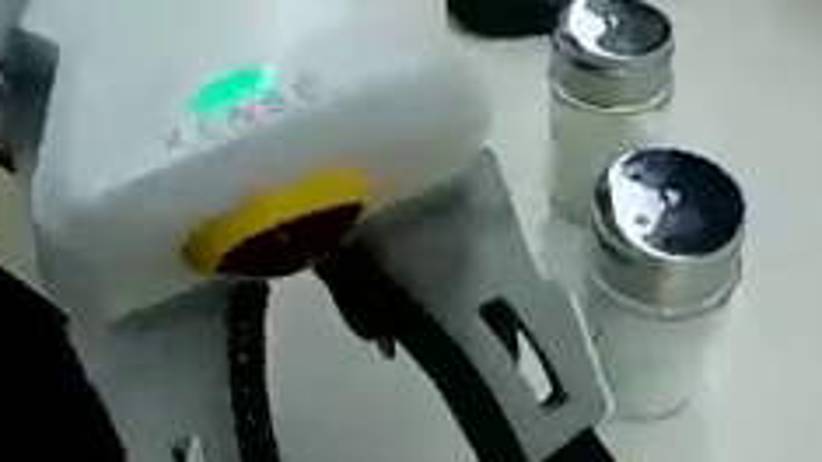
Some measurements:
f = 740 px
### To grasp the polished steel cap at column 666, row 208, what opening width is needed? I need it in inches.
1.6 in.

